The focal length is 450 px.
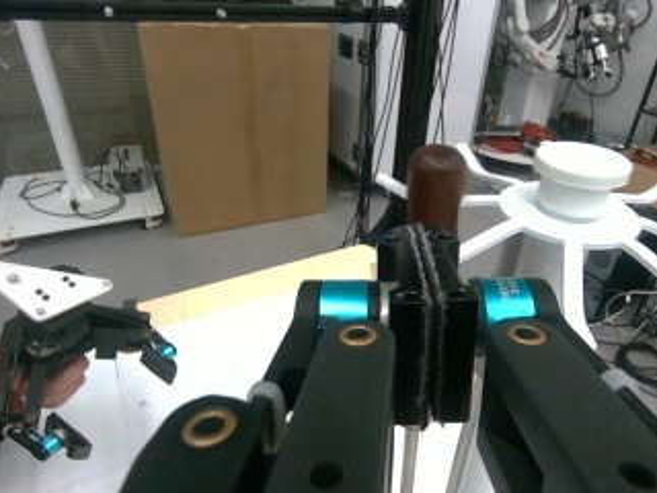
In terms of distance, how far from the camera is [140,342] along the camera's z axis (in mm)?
439

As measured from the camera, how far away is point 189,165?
1.957 meters

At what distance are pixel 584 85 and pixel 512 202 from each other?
11.997 feet

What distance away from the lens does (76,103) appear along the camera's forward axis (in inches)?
93.74

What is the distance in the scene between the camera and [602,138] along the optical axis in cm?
305.6

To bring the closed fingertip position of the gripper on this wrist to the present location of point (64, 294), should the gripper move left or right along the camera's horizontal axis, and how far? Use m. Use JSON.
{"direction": "left", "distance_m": 0.229}

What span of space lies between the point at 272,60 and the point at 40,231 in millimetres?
1212

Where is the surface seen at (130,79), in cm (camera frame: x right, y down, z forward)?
(-102.9, -87.6, 242.0)

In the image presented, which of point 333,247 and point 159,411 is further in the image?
point 333,247

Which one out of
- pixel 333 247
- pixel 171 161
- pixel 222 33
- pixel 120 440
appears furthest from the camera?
pixel 333 247

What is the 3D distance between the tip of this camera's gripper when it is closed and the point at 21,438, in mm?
365

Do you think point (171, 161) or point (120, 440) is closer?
point (120, 440)

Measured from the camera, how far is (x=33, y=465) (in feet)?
1.658

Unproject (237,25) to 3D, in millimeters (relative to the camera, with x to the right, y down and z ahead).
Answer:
(-345, -845, 1736)

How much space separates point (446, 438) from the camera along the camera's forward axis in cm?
51.5

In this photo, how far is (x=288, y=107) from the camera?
6.555 ft

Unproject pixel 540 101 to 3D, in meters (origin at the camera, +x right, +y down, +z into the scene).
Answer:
(1.452, -0.990, 2.920)

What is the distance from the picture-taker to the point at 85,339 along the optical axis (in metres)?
0.415

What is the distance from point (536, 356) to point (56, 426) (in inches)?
15.75

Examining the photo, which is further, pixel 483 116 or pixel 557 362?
pixel 483 116

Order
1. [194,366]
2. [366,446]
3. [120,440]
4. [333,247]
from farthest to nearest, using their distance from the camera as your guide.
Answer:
1. [333,247]
2. [194,366]
3. [120,440]
4. [366,446]

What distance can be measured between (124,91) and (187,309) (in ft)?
6.924

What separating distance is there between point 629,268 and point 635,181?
106.1 cm

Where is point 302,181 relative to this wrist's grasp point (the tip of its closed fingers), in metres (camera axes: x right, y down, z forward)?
(-0.140, -0.326, 2.117)

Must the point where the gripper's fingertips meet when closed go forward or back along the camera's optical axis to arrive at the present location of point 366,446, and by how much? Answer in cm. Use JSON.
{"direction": "back", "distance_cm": 6.4}

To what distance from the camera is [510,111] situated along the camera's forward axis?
3022 mm

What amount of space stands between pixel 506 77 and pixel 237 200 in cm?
207.4
